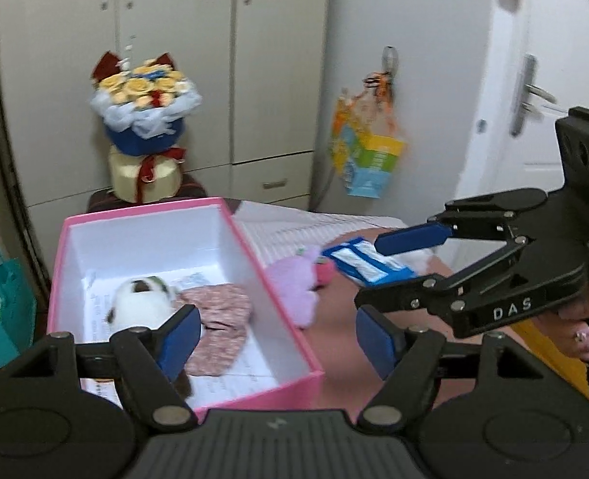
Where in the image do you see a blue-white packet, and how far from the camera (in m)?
[367, 261], 0.523 m

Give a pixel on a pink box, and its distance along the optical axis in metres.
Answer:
(276, 302), 0.320 metres

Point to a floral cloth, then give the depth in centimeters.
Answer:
(223, 316), 37.2 centimeters

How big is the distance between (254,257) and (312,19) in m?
1.047

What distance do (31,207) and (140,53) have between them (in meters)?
0.572

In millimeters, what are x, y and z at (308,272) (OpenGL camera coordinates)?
(18, -42, -454)

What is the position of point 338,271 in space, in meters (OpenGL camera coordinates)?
(0.066, -0.048, -0.538)

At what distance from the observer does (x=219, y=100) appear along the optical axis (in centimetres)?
106.6

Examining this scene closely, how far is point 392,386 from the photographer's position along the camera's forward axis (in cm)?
7.2

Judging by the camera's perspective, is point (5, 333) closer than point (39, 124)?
Yes

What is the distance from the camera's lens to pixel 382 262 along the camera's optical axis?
0.518 metres

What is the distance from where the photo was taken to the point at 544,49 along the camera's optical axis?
2.264ft

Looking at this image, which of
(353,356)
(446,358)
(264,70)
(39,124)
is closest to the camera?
(446,358)

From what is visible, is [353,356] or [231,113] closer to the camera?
[353,356]

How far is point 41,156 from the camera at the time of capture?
83.2cm

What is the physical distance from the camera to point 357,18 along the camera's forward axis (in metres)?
1.007

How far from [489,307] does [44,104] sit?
1.076 meters

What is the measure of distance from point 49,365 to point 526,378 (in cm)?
12.2

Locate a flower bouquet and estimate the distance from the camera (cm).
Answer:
(144,123), 70.7 cm

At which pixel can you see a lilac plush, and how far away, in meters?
[295,282], 0.443 meters

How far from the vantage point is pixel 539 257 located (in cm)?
15.7

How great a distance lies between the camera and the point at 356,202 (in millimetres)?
1244
